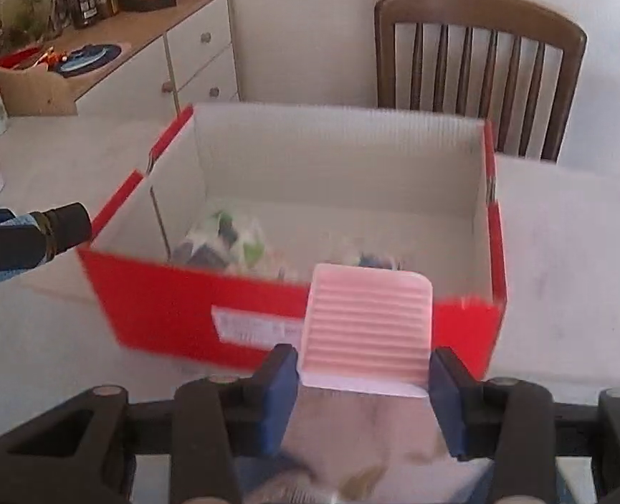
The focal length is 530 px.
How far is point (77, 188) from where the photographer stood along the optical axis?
597mm

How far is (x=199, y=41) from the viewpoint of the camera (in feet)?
3.55

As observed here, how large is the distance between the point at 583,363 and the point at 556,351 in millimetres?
24

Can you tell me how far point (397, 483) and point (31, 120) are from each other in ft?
2.47

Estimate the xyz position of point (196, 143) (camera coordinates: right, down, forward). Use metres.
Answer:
(-0.113, -0.105, 0.509)

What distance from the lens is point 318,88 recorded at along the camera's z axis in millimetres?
1293

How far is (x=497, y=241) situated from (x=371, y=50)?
3.214 ft

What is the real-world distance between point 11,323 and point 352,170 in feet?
1.17

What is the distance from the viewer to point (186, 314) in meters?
0.35

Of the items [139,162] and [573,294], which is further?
[139,162]

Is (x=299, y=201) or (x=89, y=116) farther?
(x=89, y=116)

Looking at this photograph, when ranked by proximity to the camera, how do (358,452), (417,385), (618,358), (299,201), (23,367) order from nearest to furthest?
(417,385) → (358,452) → (618,358) → (23,367) → (299,201)

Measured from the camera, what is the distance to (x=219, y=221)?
0.45m

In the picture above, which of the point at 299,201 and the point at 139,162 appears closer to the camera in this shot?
the point at 299,201

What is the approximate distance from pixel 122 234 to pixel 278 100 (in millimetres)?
1027

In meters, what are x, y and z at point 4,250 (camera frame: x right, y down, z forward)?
(-0.117, 0.000, 0.181)

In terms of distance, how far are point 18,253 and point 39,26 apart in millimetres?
939

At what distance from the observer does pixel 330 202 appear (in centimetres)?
52.8

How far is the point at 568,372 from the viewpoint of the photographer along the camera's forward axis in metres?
0.37

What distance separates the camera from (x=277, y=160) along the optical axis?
508 mm

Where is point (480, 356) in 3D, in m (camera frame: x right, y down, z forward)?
(0.106, 0.066, 0.319)

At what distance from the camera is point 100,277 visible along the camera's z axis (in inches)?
13.81

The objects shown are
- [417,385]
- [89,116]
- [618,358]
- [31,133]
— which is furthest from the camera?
[89,116]
